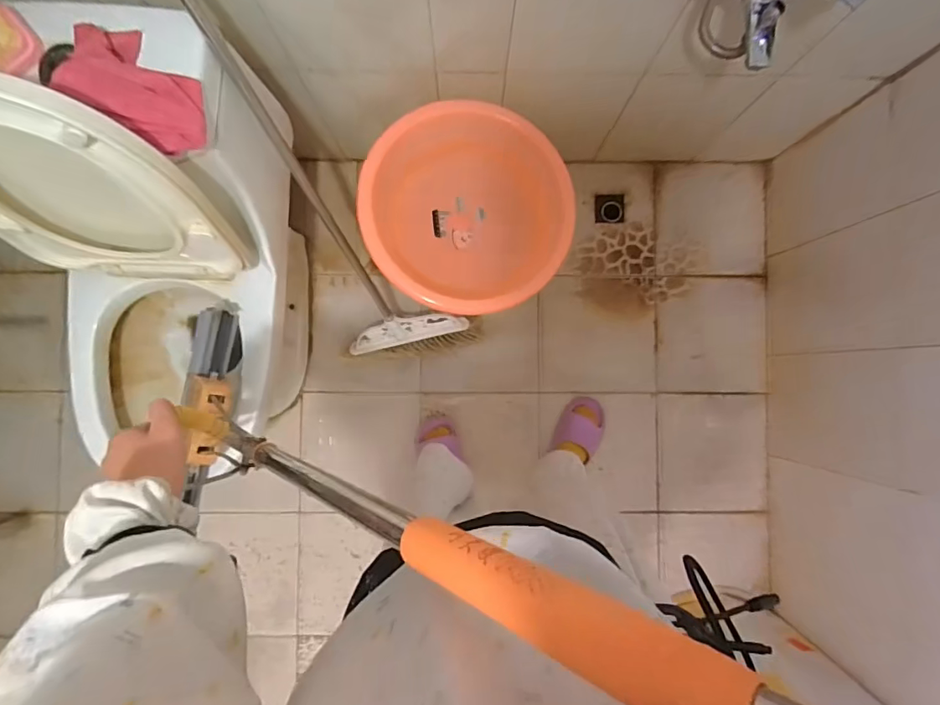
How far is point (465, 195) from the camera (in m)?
0.83
